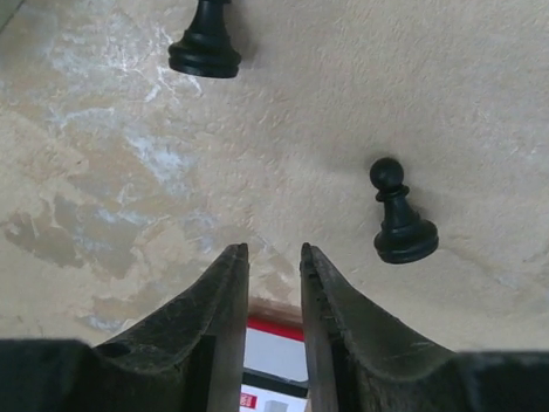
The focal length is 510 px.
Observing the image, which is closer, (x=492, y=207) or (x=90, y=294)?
(x=492, y=207)

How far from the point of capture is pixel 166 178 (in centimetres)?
18.8

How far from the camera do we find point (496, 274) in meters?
0.184

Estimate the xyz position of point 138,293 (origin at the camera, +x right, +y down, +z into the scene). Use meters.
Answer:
(-0.060, 0.038, 0.226)

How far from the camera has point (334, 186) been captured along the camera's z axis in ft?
0.579

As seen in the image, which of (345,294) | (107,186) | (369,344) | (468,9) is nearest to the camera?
(369,344)

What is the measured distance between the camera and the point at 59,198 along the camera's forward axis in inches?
8.00

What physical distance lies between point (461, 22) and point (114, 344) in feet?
0.400

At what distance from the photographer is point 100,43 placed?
163 mm

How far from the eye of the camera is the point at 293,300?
21.1cm

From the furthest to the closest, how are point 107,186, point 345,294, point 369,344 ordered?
point 107,186 > point 345,294 > point 369,344

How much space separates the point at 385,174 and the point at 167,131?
0.076 meters

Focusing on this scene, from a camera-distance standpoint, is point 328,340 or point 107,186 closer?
point 328,340

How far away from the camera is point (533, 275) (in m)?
0.182

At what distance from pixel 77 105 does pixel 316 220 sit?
9.4 centimetres

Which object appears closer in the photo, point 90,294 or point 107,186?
point 107,186

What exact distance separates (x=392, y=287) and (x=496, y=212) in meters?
0.049

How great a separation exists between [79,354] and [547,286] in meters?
0.188

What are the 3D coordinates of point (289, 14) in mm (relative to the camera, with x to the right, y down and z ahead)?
(4, -56, 147)

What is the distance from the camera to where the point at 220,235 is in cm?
19.9

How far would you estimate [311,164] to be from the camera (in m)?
0.173

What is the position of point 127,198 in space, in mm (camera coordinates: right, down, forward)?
(-57, -3, 197)
